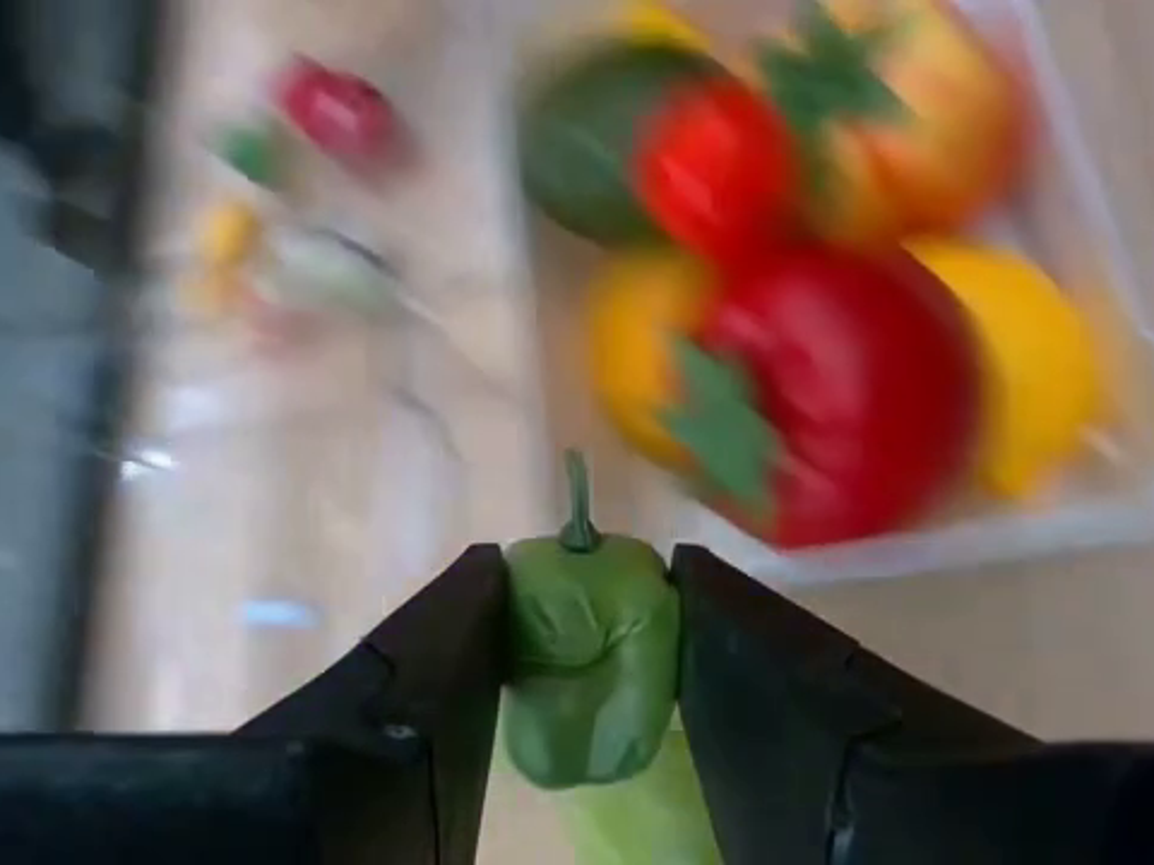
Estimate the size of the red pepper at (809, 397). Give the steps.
Physical size ≈ 5.5 cm
Endpoints: (683, 397), (977, 397)
Apparent size = 977 - 683 = 294 px
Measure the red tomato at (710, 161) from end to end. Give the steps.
Physical size ≈ 3.3 cm
Endpoints: (662, 112), (777, 228)
Apparent size = √((777 - 662)² + (228 - 112)²) = 163 px
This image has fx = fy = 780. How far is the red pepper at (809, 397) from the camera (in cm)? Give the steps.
Distance from the camera = focal length · physical size / apparent size = 780 · 5.5 / 294 = 14.6 cm
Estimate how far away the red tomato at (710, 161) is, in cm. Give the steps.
Distance from the camera = focal length · physical size / apparent size = 780 · 3.3 / 163 = 15.8 cm
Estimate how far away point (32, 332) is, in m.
0.394
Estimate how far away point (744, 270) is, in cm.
16.2
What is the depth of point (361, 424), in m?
0.322
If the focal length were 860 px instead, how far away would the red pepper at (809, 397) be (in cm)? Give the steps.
Distance from the camera = focal length · physical size / apparent size = 860 · 5.5 / 294 = 16.1 cm
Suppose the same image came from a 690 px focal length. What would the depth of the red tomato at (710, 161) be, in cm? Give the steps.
Distance from the camera = focal length · physical size / apparent size = 690 · 3.3 / 163 = 14.0 cm
